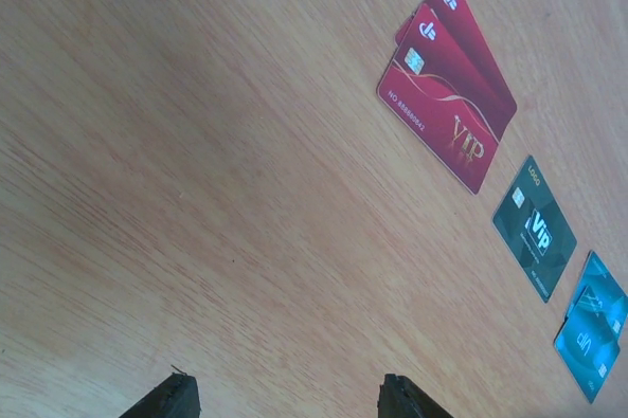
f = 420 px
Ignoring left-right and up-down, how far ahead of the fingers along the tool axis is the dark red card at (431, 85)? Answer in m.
0.145 meters
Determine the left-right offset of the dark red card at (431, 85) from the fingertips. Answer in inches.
2.7 inches to the right
